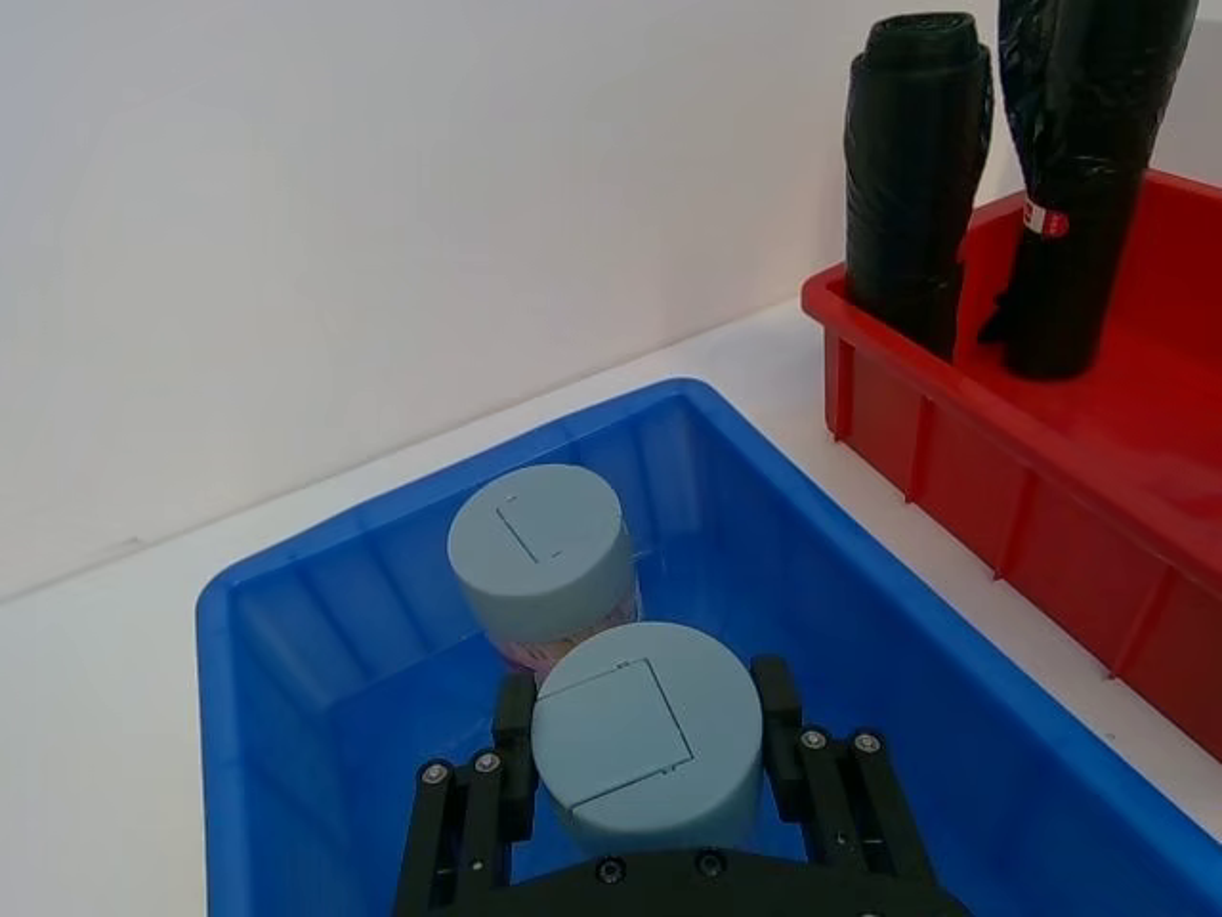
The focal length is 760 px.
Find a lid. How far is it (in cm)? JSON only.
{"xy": [541, 545], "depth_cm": 18.9}
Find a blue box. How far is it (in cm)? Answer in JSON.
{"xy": [350, 669], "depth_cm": 25.8}
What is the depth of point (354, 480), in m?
0.355
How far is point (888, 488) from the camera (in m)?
0.312
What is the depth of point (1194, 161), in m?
0.369
